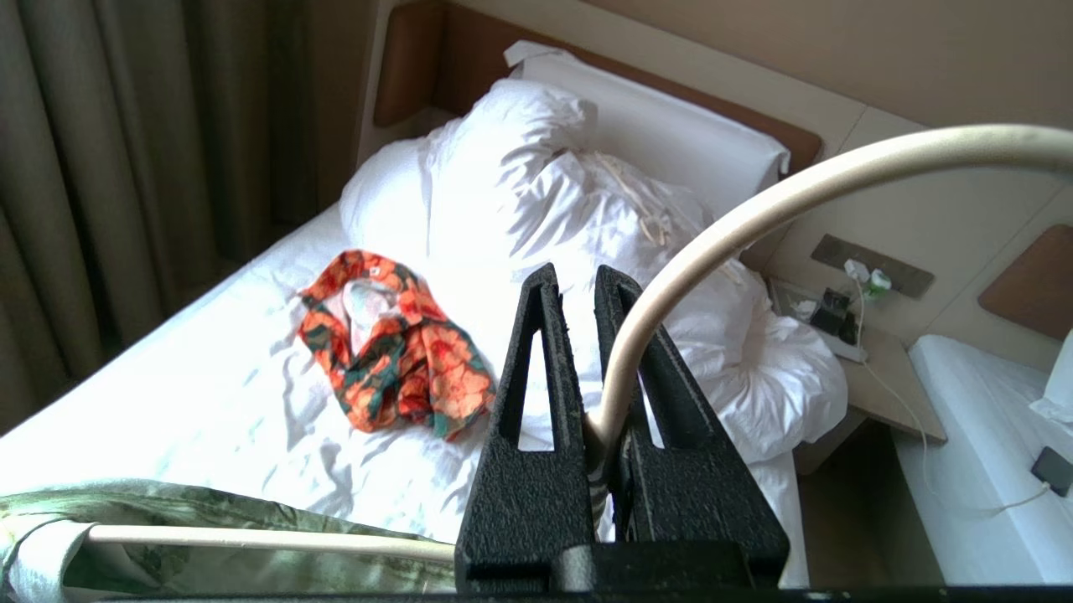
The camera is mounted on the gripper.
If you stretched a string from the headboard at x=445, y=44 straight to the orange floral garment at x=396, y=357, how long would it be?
around 992 mm

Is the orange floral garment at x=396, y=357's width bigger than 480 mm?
no

